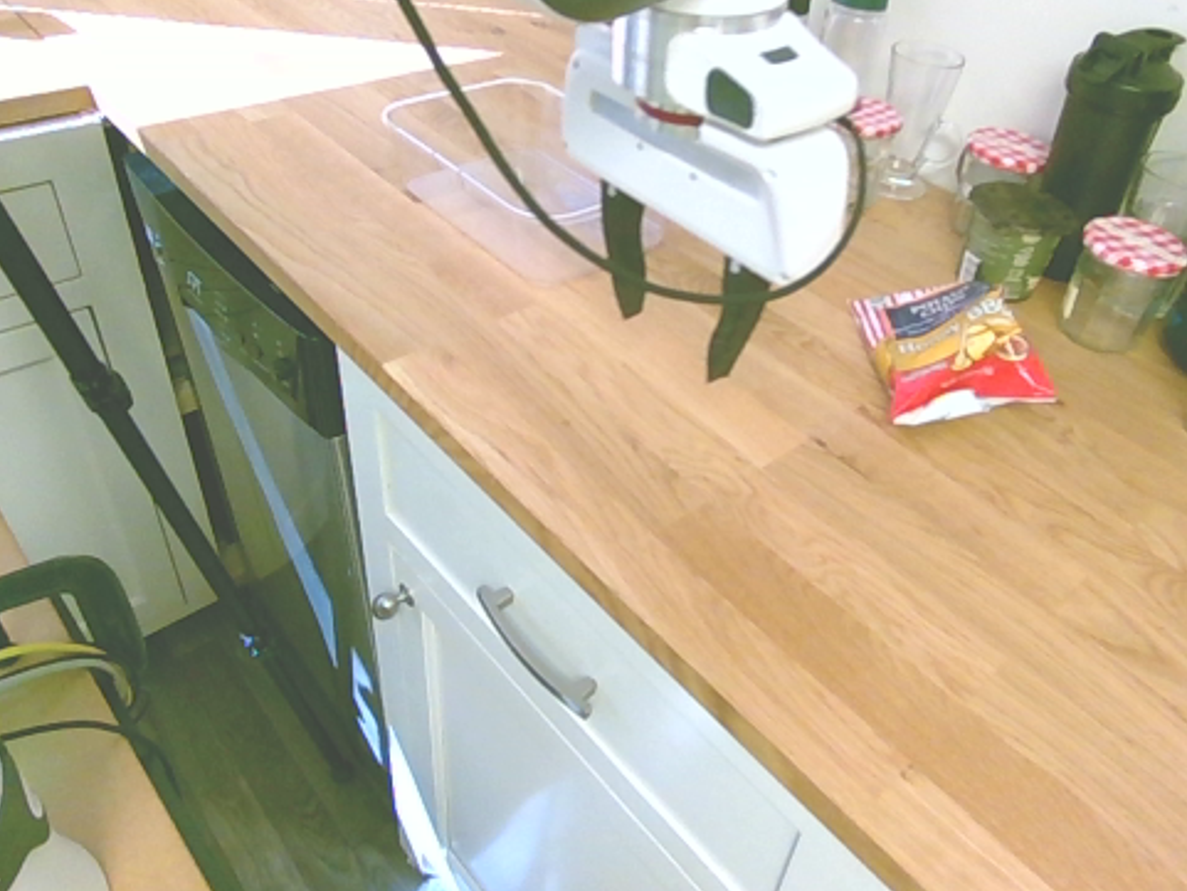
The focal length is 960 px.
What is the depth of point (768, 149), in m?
0.457
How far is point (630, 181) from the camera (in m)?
0.563
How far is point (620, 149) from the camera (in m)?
0.558
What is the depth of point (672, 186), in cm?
53.4
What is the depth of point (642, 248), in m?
0.611
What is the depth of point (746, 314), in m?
0.554
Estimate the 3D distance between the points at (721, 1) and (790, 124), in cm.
6.6
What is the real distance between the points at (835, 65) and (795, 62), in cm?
2.2
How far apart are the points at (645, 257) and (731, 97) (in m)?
0.179
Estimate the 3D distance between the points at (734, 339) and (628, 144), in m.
0.129
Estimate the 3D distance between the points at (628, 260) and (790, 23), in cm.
18.5
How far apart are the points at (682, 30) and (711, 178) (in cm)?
8.1
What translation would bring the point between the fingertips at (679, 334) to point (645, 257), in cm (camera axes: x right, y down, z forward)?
-2.2, -4.9, 0.3
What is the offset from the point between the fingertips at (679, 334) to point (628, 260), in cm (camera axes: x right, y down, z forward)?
-3.3, -4.7, -0.7
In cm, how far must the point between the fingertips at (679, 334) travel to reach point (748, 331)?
5.9
